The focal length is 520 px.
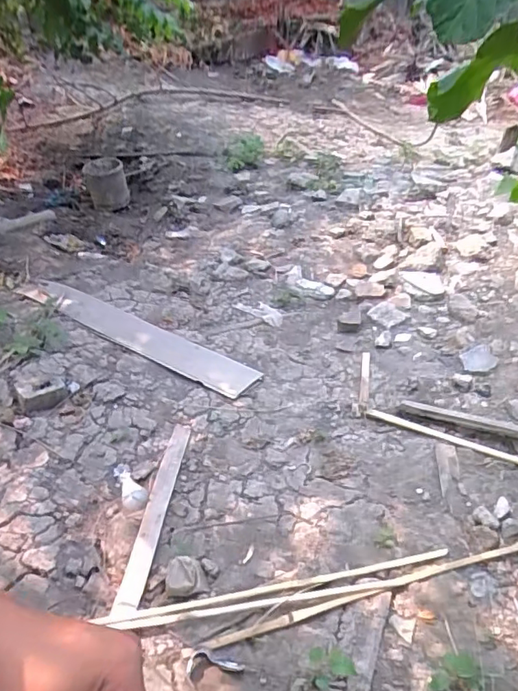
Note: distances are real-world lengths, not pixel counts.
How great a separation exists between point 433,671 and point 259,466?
459 millimetres

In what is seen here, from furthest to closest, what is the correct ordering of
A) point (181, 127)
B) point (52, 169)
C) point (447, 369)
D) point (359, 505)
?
point (181, 127)
point (52, 169)
point (447, 369)
point (359, 505)

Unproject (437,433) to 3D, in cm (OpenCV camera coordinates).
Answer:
(39.2, 19.2, 113.0)

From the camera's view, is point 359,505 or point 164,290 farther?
point 164,290

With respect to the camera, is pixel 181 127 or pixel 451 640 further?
pixel 181 127

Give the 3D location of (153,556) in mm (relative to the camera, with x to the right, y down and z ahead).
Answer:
(-181, 362, 890)

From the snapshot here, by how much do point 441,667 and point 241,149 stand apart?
217.2cm

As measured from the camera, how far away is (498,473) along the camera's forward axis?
104.7 cm

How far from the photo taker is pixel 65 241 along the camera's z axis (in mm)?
1960

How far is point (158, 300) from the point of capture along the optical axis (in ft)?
5.141

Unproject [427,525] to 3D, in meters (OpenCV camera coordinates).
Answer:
(0.310, 0.331, 0.948)

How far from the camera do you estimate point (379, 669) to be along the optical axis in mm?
749

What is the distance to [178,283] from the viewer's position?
1.633 meters

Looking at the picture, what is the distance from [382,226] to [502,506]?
1.110 m

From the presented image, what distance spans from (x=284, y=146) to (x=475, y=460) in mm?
1928

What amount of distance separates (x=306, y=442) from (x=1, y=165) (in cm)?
202.5

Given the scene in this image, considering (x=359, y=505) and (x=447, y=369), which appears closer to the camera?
(x=359, y=505)

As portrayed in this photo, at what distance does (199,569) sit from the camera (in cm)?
86.0

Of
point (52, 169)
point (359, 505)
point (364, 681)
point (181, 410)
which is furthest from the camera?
point (52, 169)

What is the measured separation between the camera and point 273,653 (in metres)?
0.765

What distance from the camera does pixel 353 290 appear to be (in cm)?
156.2

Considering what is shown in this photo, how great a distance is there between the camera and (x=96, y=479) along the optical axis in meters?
1.009

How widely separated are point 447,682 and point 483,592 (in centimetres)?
17.5
